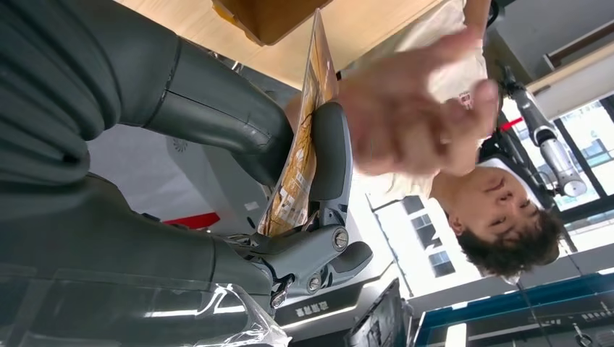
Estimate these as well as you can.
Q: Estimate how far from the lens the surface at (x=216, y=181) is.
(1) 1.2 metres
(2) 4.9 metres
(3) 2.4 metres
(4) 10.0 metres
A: (1)
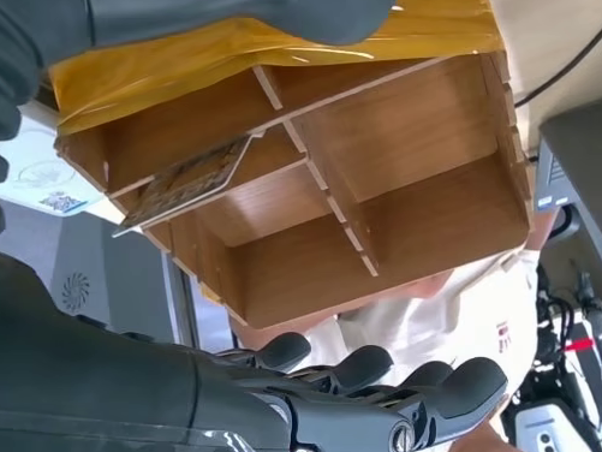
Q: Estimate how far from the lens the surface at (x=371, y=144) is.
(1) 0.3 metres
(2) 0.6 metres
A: (1)
